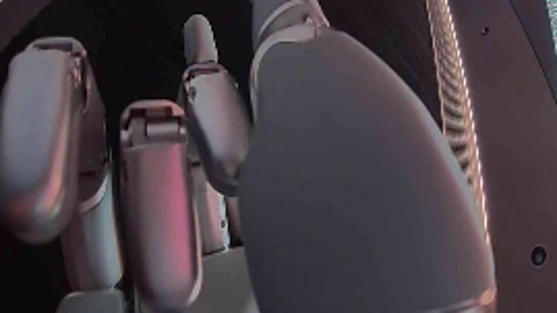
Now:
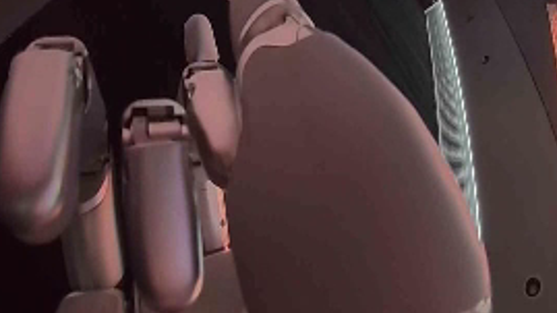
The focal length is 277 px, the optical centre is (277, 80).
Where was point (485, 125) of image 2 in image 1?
[486, 97]
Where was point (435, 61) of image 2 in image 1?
[435, 35]
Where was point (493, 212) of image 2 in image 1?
[497, 183]
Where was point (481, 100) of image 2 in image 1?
[481, 72]
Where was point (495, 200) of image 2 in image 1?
[499, 171]
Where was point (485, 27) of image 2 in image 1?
out of view
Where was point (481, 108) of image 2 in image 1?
[482, 80]
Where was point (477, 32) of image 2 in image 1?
[475, 4]
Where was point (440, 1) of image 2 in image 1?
out of view
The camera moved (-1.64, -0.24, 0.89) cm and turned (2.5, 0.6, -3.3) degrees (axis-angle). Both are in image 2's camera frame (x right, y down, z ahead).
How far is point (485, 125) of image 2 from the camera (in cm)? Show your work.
In image 1: (486, 97)
Lens distortion: too large to triangulate
Depth by eye ≈ 140.8 cm
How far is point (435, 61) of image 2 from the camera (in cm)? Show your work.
In image 1: (435, 35)
Lens distortion: too large to triangulate
Depth by eye ≈ 211.4 cm
